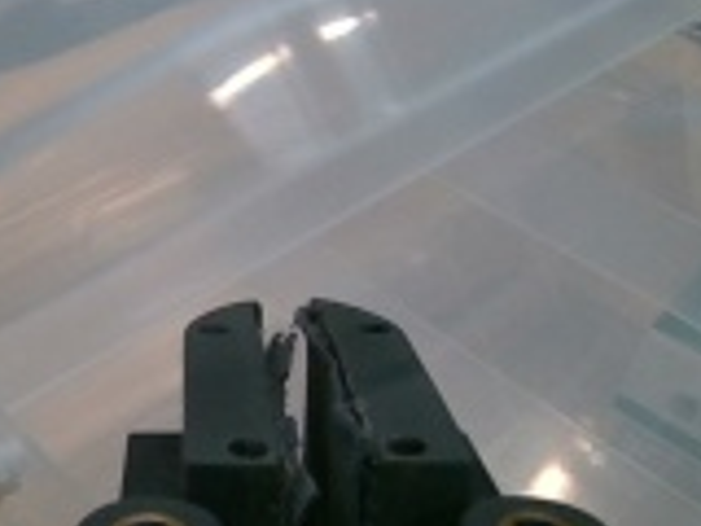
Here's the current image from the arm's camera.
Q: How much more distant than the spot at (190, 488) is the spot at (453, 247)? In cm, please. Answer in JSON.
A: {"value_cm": 35.8}
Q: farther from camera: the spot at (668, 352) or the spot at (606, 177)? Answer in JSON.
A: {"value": "spot at (606, 177)"}
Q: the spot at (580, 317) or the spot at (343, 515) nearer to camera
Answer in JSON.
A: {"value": "spot at (343, 515)"}
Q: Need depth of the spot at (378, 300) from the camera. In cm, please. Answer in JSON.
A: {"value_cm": 40.4}
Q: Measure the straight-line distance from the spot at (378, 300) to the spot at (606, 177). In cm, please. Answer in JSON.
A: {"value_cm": 15.4}
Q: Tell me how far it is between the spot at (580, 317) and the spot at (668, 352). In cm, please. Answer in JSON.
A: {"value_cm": 3.5}
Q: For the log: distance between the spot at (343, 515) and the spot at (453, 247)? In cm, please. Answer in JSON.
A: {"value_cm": 35.5}
